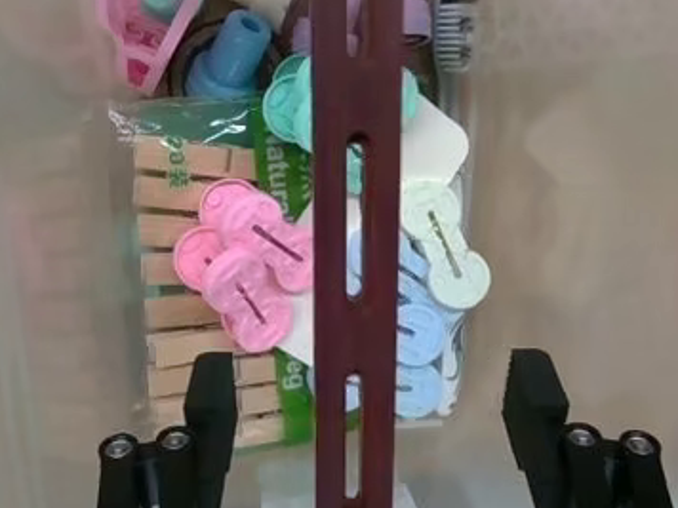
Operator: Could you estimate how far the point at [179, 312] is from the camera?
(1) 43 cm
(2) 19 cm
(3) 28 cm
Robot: (3) 28 cm
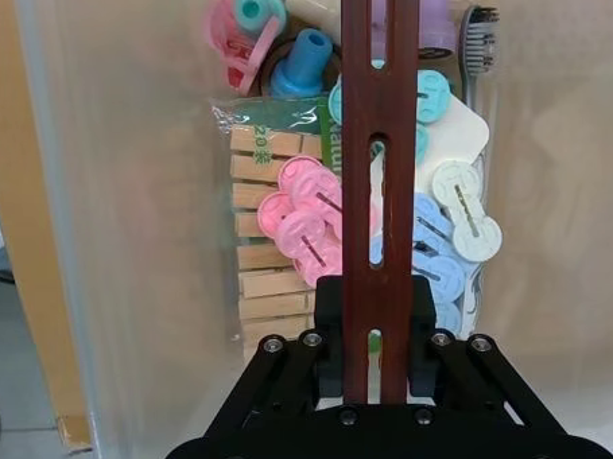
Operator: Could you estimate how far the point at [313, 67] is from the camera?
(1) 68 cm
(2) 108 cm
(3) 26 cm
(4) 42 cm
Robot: (3) 26 cm
